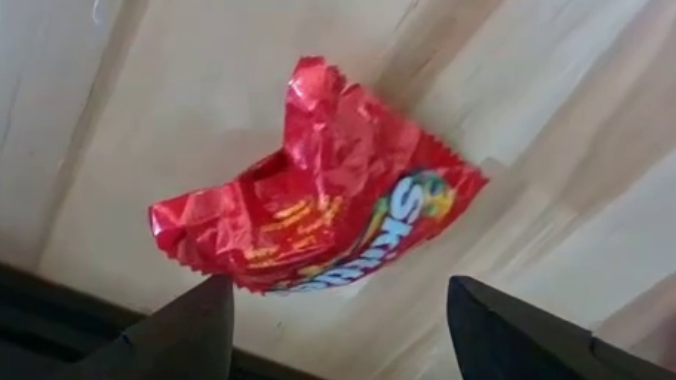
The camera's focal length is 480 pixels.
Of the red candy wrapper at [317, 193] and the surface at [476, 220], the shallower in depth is the red candy wrapper at [317, 193].
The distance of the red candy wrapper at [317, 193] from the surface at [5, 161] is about four inches.
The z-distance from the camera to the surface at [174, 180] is five inches.
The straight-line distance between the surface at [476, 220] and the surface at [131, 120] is four inches.
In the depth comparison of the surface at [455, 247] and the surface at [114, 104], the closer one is the surface at [114, 104].
